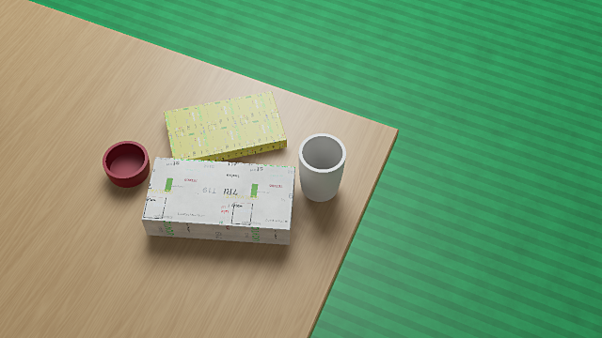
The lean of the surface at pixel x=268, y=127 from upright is 90°.
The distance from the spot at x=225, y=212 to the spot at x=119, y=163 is 8 inches.
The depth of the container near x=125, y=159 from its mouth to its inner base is 1 inch.
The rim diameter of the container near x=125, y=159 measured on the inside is 2 inches.
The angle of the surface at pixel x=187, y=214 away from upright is 90°.
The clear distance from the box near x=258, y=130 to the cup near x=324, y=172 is 2 inches.
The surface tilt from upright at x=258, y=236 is 0°.
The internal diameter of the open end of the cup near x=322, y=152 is 2 inches.
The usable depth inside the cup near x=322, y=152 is 3 inches.
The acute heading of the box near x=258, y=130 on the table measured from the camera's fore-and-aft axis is 73°.
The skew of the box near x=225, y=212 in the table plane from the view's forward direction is 88°.
